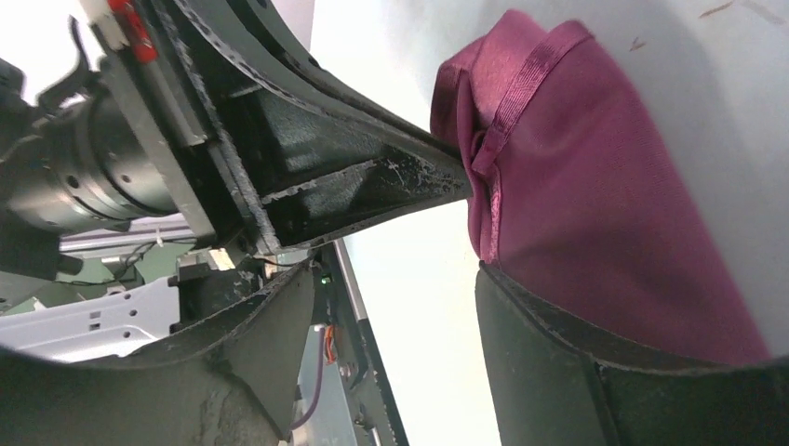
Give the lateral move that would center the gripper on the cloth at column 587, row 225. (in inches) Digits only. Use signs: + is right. +2.1
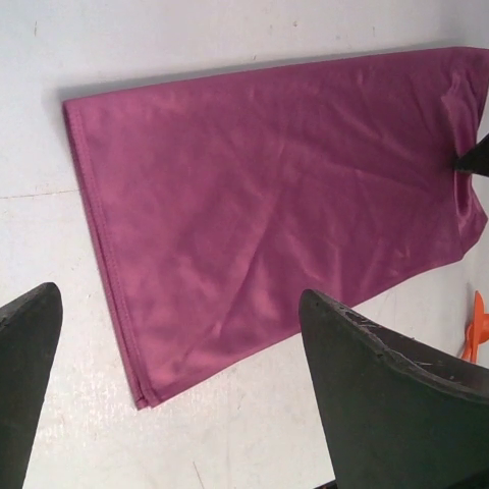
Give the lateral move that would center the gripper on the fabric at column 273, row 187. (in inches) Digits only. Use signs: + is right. +3.3
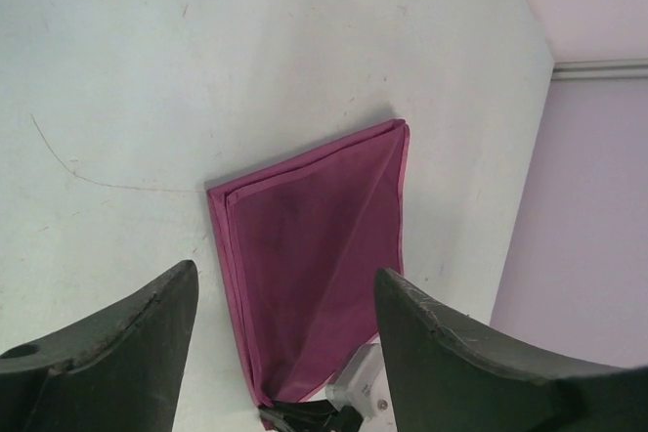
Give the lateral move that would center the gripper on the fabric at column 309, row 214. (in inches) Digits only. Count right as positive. +0.8
